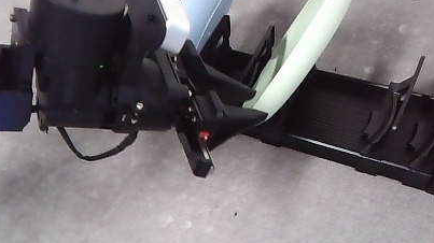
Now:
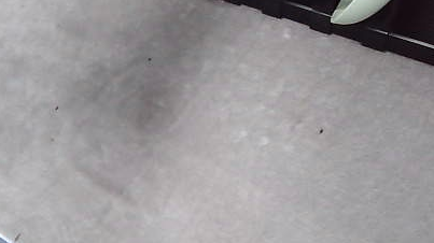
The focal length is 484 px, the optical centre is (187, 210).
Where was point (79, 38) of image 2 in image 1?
[15, 140]
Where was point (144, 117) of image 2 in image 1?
[79, 208]
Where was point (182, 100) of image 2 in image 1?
[113, 192]
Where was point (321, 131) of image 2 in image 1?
[235, 214]
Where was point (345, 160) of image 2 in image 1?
[257, 238]
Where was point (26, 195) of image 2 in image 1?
out of view
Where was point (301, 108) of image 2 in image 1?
[217, 195]
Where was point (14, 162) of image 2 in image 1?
out of view
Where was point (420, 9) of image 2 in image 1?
[305, 112]
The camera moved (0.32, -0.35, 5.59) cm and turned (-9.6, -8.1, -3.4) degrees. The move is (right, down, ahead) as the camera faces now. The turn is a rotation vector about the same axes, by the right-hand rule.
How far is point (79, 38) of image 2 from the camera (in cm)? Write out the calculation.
Match in image 1: (15, 140)
Lens distortion: small
Corrected for the turn = (15, 140) rotated by (9.6, 8.1, 3.4) degrees = (90, 50)
Disparity in y = 50 − 38 = 12 px
Pixels from centre = 50 − 210 = -160 px
Depth = (focal length × move down − pixels from centre × move ahead) ÷ disparity = (484 × (-0.35) − (-160) × 5.59) ÷ 12 = (-169.4 − (-894.4)) ÷ 12 = 725 ÷ 12 = 60.4 cm
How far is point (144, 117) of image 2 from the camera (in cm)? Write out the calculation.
Match in image 1: (79, 208)
Lens distortion: small
Corrected for the turn = (79, 208) rotated by (9.6, 8.1, 3.4) degrees = (151, 123)
Disparity in x = 151 − 144 = 7 px, too small to triangulate
Depth by eye ≈ 52.6 cm
